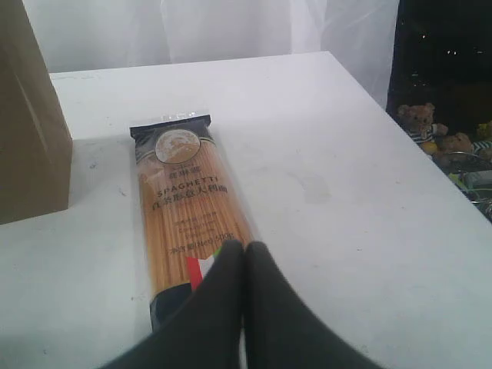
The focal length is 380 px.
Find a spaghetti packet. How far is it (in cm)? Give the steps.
Position in the image: (184, 208)
Endpoints: (144, 226), (243, 215)
Span in pixels = sqrt((243 - 144)^2 + (226 - 215)^2) = 100 px
Real span ≈ 8.8 cm
Depth = focal length * real span / span in pixels = 380 * 8.8 / 100 = 33.4 cm
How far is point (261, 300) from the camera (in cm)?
8.3
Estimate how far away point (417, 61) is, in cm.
212.7
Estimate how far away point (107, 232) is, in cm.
35.9
